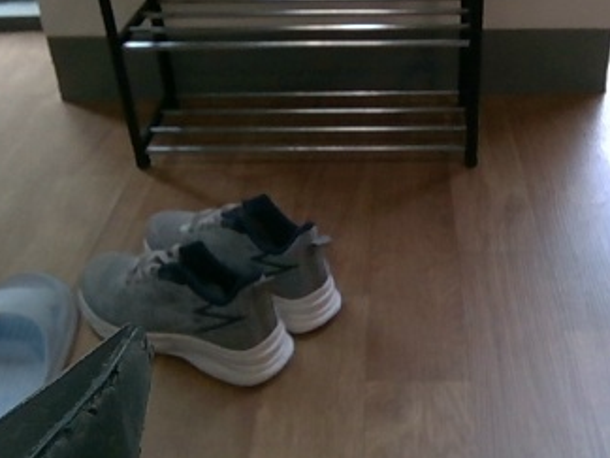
If you measured from the camera, how much farther would the sneakers seen at column 202, row 289 be than the point at column 48, row 426 (centimeters)? A rough figure will do. Digits only.
Answer:
66
Give me the range from the camera to the point at column 78, row 112. Report lengths in centimeters. A rough figure will do. Digits only.
Answer:
132
How far does the camera sit from the point at column 132, row 129 (centimeters)? A rough figure will do. Digits only.
Answer:
113
Is the point at column 91, row 100 less than 60 cm out from the lens? Return a boolean.
Answer:
False
